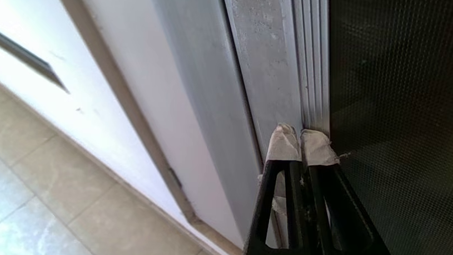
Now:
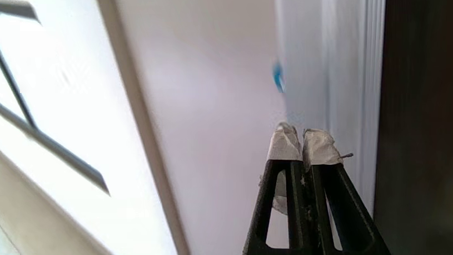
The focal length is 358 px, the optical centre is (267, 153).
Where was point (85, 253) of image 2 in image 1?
[68, 156]
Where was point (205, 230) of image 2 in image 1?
[170, 135]
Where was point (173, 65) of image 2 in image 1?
out of view
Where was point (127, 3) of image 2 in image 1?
out of view
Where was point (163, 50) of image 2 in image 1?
out of view
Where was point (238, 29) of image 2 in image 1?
out of view
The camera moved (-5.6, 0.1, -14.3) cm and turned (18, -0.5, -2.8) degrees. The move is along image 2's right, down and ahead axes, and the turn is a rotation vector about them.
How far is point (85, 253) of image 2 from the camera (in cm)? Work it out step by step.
Same point in image 1: (68, 156)
Lens distortion: small
Without the rotation = (68, 156) rotated by (-18, 0.5, 2.8) degrees = (60, 262)
Shift in x = 60 − 85 = -25 px
Pixels from centre = 60 − 267 = -207 px
Depth = (focal length × move right − pixels from centre × move ahead) / shift = (358 × (-5.6) − (-207) × (-14.3)) / (-25) = (-2004.8 − 2960.1) / (-25) = -4964.9 / (-25) = 198.6 cm
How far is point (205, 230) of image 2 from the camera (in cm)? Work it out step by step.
Same point in image 1: (170, 135)
Lens distortion: small
Without the rotation = (170, 135) rotated by (-18, 0.5, 2.8) degrees = (168, 245)
Shift in x = 168 − 205 = -37 px
Pixels from centre = 168 − 267 = -99 px
Depth = (focal length × move right − pixels from centre × move ahead) / shift = (358 × (-5.6) − (-99) × (-14.3)) / (-37) = (-2004.8 − 1415.7) / (-37) = -3420.5 / (-37) = 92.4 cm
